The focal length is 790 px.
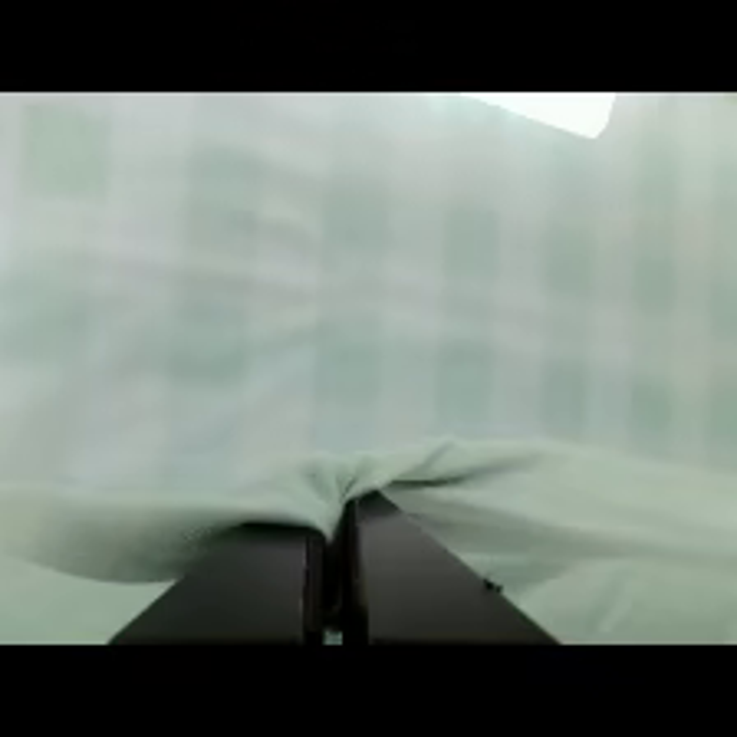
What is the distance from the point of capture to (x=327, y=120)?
1.427 feet

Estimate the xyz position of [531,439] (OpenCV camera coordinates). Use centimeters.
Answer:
(11.4, 3.5, 48.0)

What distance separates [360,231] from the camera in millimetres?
446

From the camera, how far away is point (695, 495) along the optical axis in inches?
21.14

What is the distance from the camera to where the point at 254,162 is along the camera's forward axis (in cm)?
41.3

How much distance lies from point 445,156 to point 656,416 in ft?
0.740

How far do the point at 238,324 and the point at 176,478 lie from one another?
8.5cm

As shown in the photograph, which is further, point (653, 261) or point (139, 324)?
point (653, 261)

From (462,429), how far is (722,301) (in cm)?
25.5

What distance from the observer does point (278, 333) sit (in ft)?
1.353

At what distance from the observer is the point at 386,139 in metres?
0.452

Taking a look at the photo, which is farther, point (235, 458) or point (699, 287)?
point (699, 287)

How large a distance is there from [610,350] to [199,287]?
0.278 m

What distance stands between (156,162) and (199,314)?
0.077m

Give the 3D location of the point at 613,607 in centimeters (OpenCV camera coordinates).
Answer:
(17.0, 14.2, 49.7)

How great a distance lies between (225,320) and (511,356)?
0.182m

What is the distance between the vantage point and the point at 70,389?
14.15 inches

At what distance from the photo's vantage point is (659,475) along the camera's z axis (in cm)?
52.4

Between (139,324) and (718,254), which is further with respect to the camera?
(718,254)

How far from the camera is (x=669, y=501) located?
0.524m

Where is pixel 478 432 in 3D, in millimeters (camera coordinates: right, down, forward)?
(79, 30, 463)
